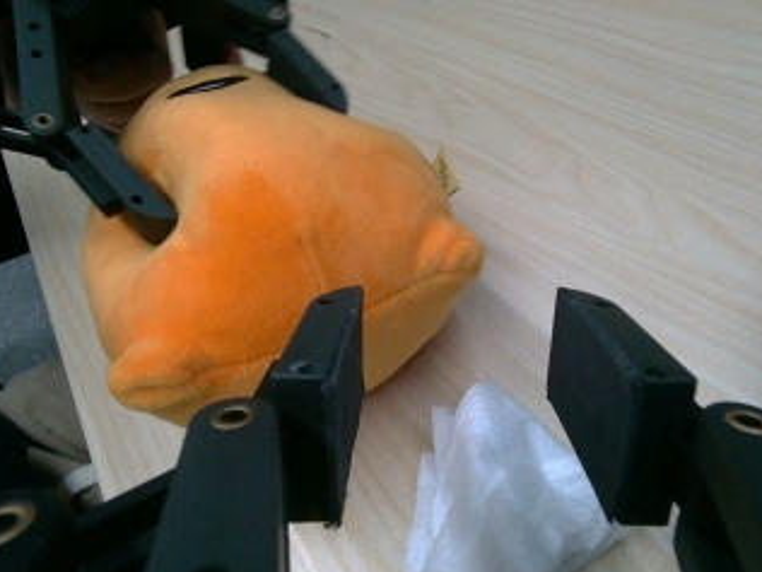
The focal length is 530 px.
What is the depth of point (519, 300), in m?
0.212
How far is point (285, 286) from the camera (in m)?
0.138
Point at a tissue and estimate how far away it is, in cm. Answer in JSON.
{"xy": [507, 524], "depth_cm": 12.4}
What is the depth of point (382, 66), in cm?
37.5
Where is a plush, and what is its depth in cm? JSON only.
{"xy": [307, 194], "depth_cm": 14.2}
